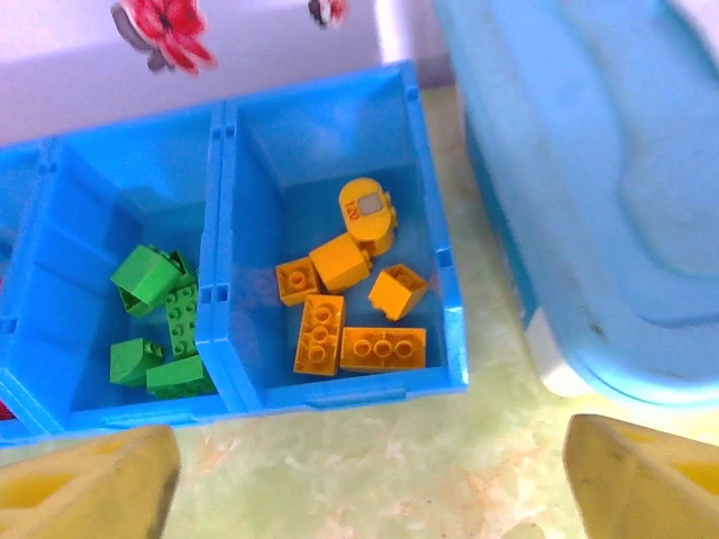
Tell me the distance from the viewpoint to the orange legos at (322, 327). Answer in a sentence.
That's 0.350 m.
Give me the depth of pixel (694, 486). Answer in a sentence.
Pixel (694, 486) sits about 0.062 m away.
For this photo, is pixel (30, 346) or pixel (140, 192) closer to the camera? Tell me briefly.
Should be pixel (30, 346).
